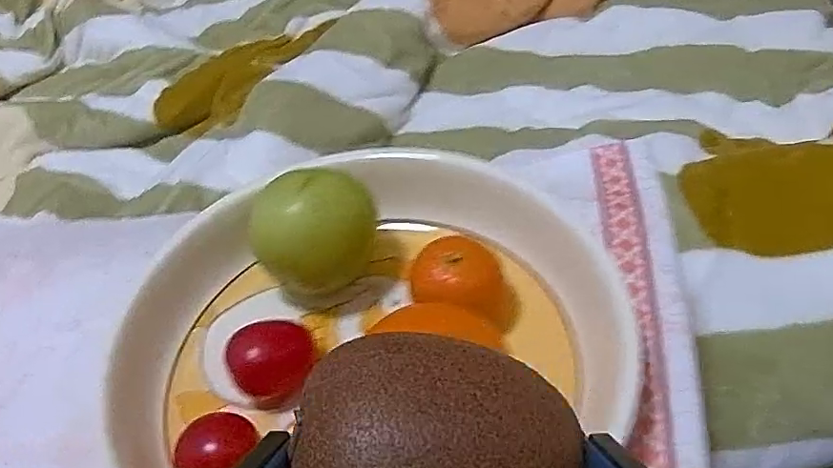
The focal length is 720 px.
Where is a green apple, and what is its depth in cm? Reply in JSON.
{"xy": [310, 217], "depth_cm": 27.0}
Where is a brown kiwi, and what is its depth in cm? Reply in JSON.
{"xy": [432, 450], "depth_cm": 11.8}
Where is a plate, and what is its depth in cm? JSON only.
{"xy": [416, 188], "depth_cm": 30.9}
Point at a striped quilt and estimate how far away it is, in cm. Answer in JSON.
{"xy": [146, 67], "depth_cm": 77.1}
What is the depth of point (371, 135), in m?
0.654
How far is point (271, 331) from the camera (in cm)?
26.1
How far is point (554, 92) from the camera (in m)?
0.683
